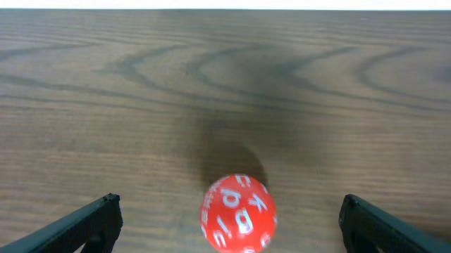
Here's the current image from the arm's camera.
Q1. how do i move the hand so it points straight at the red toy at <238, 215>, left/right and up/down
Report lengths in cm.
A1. Right by 0.9 cm; down by 5.6 cm

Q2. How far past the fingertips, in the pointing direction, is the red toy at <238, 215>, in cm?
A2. 4.7 cm

